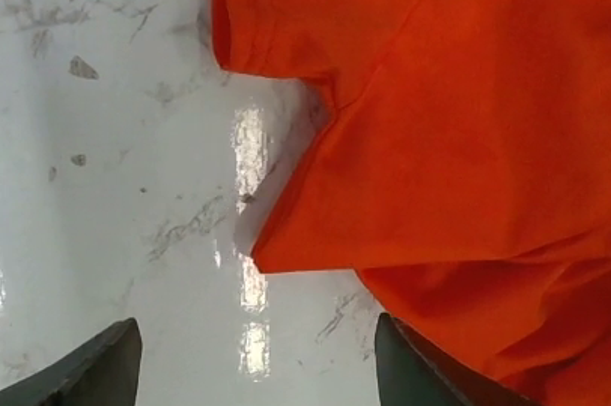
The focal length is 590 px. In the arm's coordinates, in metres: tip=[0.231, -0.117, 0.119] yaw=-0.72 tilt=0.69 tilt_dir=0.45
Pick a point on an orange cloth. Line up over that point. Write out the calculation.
Orange cloth: pixel (518, 173)
Where the gripper would land: (178, 243)
Gap right in the picture ≈ 0.144 m
Gap up in the picture ≈ 0.028 m
Picture right, in the arm's axes = (cos(yaw), sin(yaw)) = (cos(-0.72), sin(-0.72)) = (0.752, -0.659)
Picture up, in the arm's axes = (-sin(yaw), cos(yaw)) = (0.659, 0.752)
Move = gap right · picture right + gap up · picture up = 0.144 · (0.752, -0.659) + 0.028 · (0.659, 0.752) = (0.127, -0.074) m
Goal = tip + move = (0.231, -0.117) + (0.127, -0.074) = (0.358, -0.191) m
Distance to move = √(0.127² + (-0.074)²) = 0.147 m
Already lined up (within 0.02 m)? 0.147 ≥ 0.02, so no
